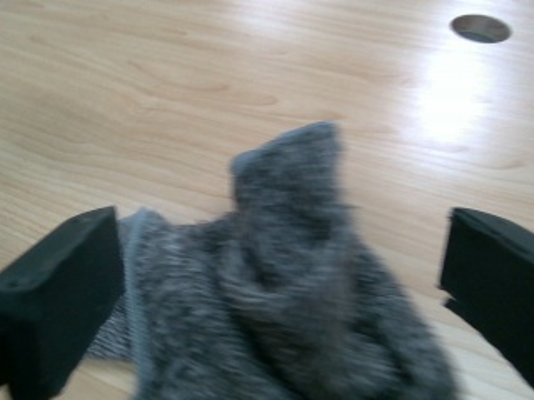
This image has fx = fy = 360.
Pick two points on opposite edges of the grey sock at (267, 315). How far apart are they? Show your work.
Actual size ≈ 12.6 cm
Endpoints: (138, 378), (380, 261)
Apparent size = √((380 − 138)² + (378 − 261)²) = 269 px
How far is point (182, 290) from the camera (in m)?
0.16
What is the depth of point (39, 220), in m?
0.22
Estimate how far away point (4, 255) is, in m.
0.20
